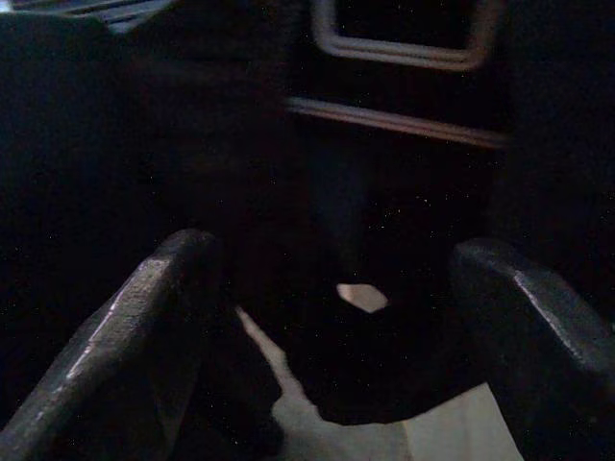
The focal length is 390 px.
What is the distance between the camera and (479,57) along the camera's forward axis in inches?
5.71

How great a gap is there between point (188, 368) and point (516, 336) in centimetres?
6.4

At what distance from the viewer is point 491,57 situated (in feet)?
0.462

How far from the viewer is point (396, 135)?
0.604 ft

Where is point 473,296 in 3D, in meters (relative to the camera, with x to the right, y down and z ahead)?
(0.037, 0.015, 0.090)

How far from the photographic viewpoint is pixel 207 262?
0.291ft

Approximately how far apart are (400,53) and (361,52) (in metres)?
0.016

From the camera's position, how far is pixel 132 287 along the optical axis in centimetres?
6.9

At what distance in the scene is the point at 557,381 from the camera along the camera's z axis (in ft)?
0.204

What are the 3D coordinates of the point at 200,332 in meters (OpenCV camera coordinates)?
(-0.024, 0.022, 0.085)

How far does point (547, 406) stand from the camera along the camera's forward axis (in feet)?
0.214

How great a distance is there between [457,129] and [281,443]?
0.743 meters

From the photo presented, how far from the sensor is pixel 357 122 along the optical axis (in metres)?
0.185

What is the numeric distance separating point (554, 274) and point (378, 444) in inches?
30.42

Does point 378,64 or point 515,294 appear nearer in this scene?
point 515,294

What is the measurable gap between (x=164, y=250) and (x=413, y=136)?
13.5 centimetres

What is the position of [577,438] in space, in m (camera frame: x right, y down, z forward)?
(0.041, 0.032, 0.061)

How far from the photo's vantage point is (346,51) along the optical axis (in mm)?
166

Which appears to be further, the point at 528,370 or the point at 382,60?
the point at 382,60
